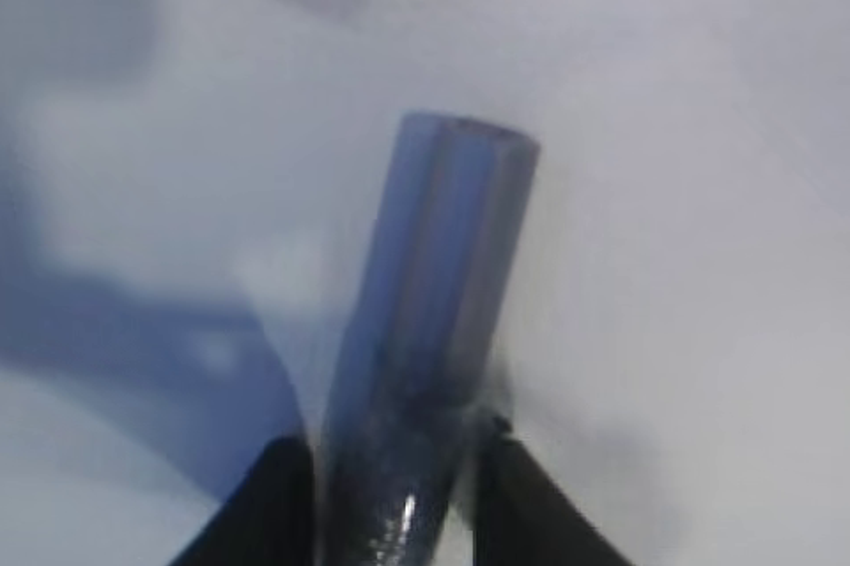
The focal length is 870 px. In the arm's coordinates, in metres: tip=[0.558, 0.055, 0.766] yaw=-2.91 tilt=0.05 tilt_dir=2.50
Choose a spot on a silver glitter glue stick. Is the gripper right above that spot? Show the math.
Silver glitter glue stick: at (422, 393)
Where the gripper would land: (394, 503)
Offset right in the picture: about 0.003 m
Offset up in the picture: about 0.024 m
Picture right, in the arm's axes = (cos(yaw), sin(yaw)) = (cos(-2.91), sin(-2.91)) = (-0.973, -0.230)
Picture up, in the arm's axes = (-sin(yaw), cos(yaw)) = (0.230, -0.973)
Move = offset right * picture right + offset up * picture up = 0.003 * (-0.973, -0.230) + 0.024 * (0.230, -0.973) = (0.003, -0.024) m
Target = tip + move = (0.558, 0.055) + (0.003, -0.024) = (0.561, 0.031) m
Distance to move = sqrt(0.003^2 + (-0.024)^2) = 0.024 m
Lined up (within 0.02 m)? 0.024 >= 0.02, so no
